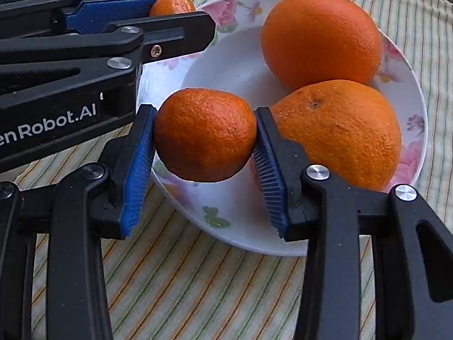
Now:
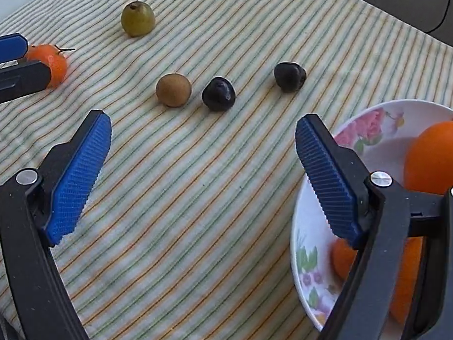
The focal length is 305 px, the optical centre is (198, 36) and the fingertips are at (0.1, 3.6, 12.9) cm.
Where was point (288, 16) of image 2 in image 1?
out of view
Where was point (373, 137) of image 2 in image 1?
[227, 25]
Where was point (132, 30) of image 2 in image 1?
out of view
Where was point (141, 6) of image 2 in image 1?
out of view
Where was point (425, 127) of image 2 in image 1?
[275, 5]
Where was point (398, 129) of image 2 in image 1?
[256, 17]
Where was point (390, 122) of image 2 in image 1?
[245, 11]
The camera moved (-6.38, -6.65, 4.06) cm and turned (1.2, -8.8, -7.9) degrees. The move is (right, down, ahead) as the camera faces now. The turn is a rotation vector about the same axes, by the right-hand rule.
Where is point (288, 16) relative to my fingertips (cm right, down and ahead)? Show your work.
Same point in image 1: out of view, so can't triangulate
Estimated depth ≈ 29.0 cm
Right of the camera ≈ 8.9 cm
Down from the camera ≈ -2.0 cm
Offset = (right, down, depth) - fingertips = (8.9, -2.0, 29.0) - (0.1, 3.6, 12.9) = (8.8, -5.6, 16.1) cm
Would closing now pinch that exact spot? no
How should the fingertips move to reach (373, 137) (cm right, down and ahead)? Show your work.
Same point in image 1: (227, 25)
Lens distortion: too large to triangulate
Estimated depth ≈ 17.3 cm
Right of the camera ≈ 11.9 cm
Down from the camera ≈ 6.8 cm
Offset = (right, down, depth) - fingertips = (11.9, 6.8, 17.3) - (0.1, 3.6, 12.9) = (11.8, 3.2, 4.4) cm
Would closing now pinch that exact spot? no
